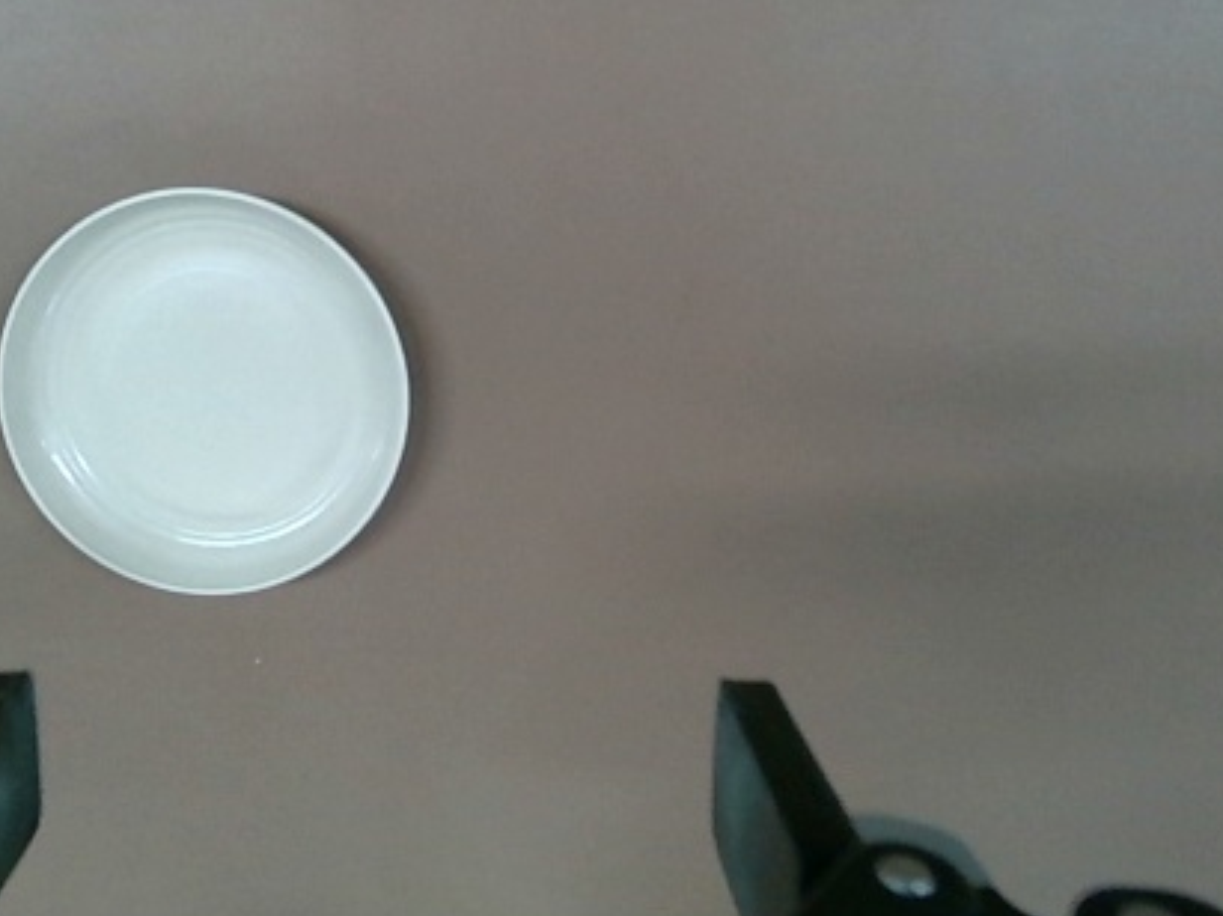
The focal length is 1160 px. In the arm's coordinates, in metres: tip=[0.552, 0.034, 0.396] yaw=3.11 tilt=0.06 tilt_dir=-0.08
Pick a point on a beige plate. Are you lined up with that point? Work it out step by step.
Beige plate: at (203, 391)
Going straight down, the gripper lands at: (479, 316)
Offset right in the image ≈ -0.136 m
Offset up in the image ≈ -0.035 m
Image right, in the arm's axes = (cos(yaw), sin(yaw)) = (cos(3.11), sin(3.11)) = (-1.000, 0.032)
Image up, in the arm's axes = (-sin(yaw), cos(yaw)) = (-0.032, -1.000)
Move = offset right · image right + offset up · image up = -0.136 · (-1.000, 0.032) + (-0.035) · (-0.032, -1.000) = (0.137, 0.031) m
New position = tip + move = (0.552, 0.034) + (0.137, 0.031) = (0.689, 0.065) m
Length of the move = √(0.137² + 0.031²) = 0.140 m
Lined up (within 0.02 m)? 0.140 ≥ 0.02, so no
